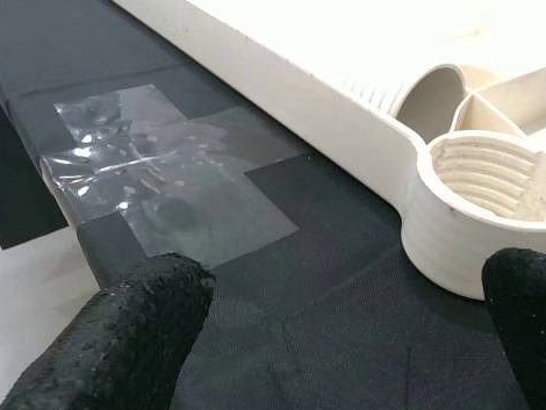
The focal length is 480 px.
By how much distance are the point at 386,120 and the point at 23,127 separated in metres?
0.217

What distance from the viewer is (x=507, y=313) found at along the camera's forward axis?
91 mm

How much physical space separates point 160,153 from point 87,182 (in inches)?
1.66

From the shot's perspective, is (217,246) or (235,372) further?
(217,246)

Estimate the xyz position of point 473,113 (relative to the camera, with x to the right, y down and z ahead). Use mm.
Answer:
(97, -44, 226)

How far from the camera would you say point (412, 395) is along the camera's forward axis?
16.2cm

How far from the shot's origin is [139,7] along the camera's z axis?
15.97 inches

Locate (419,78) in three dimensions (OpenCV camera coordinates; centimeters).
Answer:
(6.7, -5.8, 21.5)

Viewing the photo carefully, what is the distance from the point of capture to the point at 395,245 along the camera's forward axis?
0.715 ft

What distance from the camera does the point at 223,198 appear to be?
24.4 centimetres

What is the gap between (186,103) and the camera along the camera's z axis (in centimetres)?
31.4

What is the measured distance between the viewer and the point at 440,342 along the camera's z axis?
0.585 feet

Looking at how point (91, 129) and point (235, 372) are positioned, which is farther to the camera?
point (91, 129)

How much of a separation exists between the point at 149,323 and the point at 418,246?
5.67 inches

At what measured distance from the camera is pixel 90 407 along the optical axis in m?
0.058

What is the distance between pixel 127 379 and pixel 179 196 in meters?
0.183

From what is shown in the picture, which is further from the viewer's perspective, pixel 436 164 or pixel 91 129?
pixel 91 129

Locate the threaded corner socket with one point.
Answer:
(496, 214)
